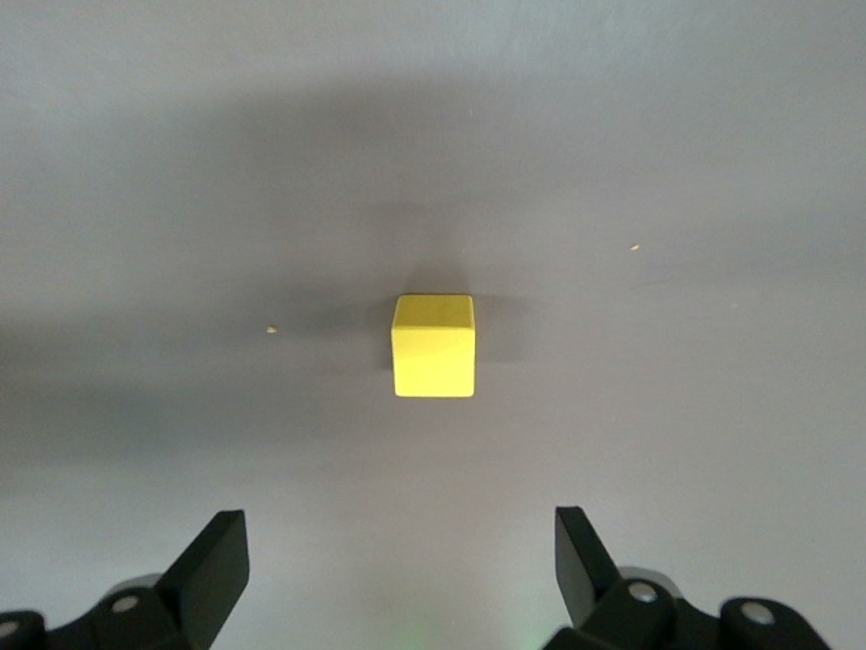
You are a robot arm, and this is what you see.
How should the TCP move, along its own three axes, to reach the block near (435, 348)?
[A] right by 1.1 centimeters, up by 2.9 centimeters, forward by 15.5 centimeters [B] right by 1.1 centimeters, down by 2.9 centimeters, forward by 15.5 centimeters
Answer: A
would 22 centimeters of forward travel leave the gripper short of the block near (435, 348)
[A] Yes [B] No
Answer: B
